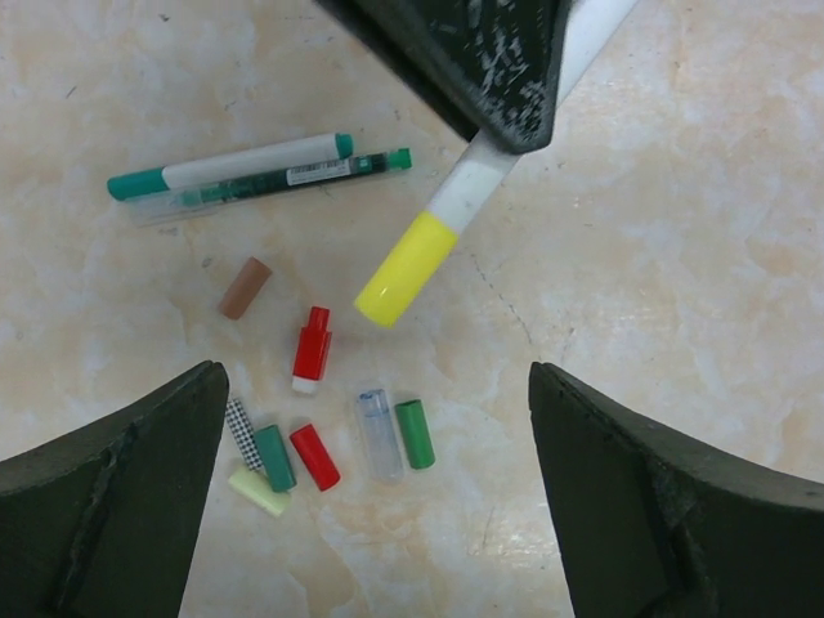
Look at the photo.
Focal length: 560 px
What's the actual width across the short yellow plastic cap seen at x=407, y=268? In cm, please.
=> 1.2
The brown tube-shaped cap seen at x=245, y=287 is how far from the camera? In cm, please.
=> 26.5
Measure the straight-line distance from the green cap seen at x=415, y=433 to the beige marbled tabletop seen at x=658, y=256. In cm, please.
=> 13.6
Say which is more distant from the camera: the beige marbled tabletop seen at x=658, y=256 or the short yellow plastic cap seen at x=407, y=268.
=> beige marbled tabletop
